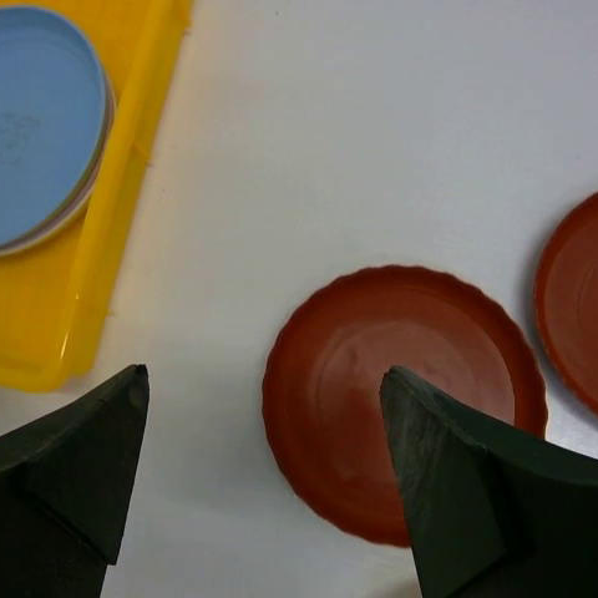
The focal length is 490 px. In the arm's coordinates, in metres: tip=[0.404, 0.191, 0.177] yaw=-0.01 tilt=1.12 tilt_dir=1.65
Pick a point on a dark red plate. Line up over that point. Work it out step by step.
Dark red plate: pixel (345, 399)
Where the gripper would land: (318, 406)
Offset right in the image ~ 0.018 m
Offset up in the image ~ 0.004 m
Image right, in the arm's axes = (cos(yaw), sin(yaw)) = (cos(-0.01), sin(-0.01)) = (1.000, -0.010)
Image up, in the arm's axes = (-sin(yaw), cos(yaw)) = (0.010, 1.000)
Move = offset right * image right + offset up * image up = 0.018 * (1.000, -0.010) + 0.004 * (0.010, 1.000) = (0.018, 0.004) m
Goal = tip + move = (0.404, 0.191) + (0.018, 0.004) = (0.422, 0.195) m
Length of the move = sqrt(0.018**2 + 0.004**2) = 0.018 m
Lined up already (within 0.02 m)? 0.018 < 0.02, so yes
